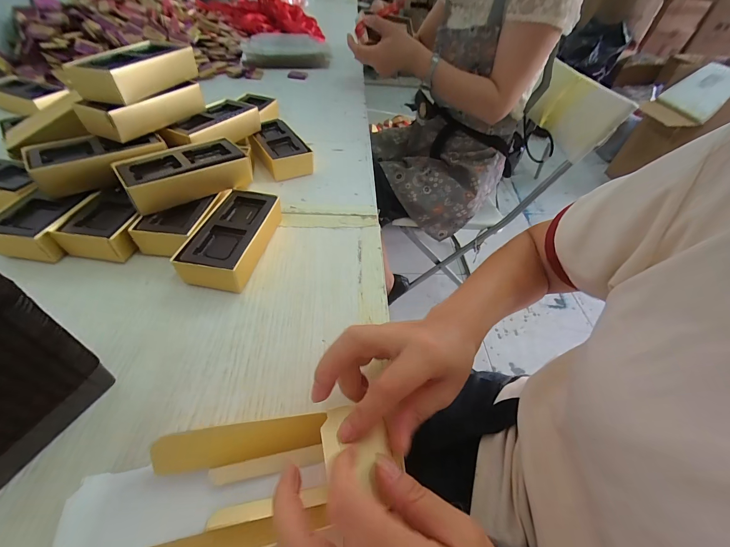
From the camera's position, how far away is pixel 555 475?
0.258m

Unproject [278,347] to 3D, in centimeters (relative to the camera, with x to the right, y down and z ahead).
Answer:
(-7.2, 6.1, 25.4)

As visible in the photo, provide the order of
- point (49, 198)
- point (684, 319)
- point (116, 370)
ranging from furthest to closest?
point (49, 198) > point (116, 370) > point (684, 319)

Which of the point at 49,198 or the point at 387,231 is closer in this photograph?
the point at 49,198

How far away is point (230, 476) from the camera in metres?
0.191

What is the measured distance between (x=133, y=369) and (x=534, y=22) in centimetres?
78.7

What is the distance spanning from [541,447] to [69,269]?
18.41 inches

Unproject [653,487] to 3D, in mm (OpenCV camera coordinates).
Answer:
(163, 121, 173)

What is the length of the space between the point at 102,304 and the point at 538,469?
1.352 ft

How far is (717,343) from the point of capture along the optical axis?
0.165 metres

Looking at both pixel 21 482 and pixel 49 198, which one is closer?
pixel 21 482

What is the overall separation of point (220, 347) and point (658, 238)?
13.06 inches

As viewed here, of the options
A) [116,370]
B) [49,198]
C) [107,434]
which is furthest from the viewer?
[49,198]

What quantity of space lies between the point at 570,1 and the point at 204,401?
0.795 m

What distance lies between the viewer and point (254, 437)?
18.9cm

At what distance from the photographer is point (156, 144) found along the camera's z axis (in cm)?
32.3

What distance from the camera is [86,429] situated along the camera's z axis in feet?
0.676

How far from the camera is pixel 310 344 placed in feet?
0.840

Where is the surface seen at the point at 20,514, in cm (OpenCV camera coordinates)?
(-19.7, 13.8, 17.6)

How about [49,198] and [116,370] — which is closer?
[116,370]

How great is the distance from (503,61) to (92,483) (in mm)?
812

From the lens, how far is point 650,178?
22.0cm

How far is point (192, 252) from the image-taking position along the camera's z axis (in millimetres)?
274
